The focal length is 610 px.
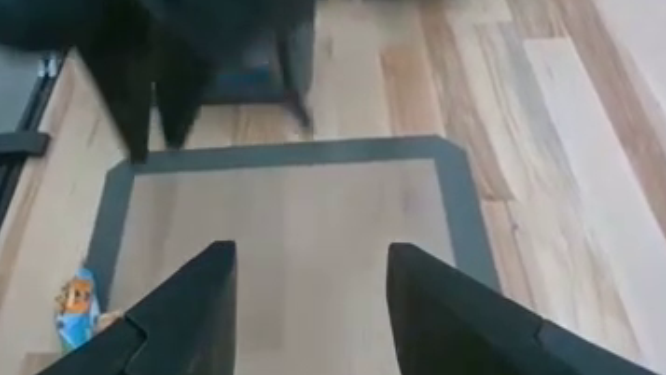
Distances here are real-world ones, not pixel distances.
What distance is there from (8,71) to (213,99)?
175.0 centimetres

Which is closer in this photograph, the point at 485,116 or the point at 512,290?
the point at 512,290

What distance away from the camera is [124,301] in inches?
16.66

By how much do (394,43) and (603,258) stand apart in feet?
0.89

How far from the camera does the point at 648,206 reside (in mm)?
467

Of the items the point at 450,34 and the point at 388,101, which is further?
the point at 450,34

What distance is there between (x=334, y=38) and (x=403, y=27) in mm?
69

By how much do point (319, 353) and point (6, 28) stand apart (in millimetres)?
273

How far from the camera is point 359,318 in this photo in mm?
414

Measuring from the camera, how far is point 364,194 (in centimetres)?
47.8

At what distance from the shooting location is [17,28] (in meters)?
0.21

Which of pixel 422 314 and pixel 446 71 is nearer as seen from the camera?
pixel 422 314

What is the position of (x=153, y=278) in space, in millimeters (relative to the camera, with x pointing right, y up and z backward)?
(-132, -67, -434)

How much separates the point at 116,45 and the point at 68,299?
0.672ft

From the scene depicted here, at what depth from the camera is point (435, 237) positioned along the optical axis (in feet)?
1.48

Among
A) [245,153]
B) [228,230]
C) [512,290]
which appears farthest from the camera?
[245,153]

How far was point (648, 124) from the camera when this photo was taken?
0.52 meters

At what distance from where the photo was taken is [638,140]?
0.51 meters

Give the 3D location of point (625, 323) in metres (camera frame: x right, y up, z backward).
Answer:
(0.183, -0.085, -0.411)

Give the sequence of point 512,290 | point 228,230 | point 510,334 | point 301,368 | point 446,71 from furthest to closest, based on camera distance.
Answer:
point 446,71, point 228,230, point 512,290, point 301,368, point 510,334

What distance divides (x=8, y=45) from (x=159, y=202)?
0.875ft

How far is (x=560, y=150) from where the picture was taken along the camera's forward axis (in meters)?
0.50

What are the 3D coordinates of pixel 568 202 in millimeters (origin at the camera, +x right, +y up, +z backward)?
(170, -10, -469)
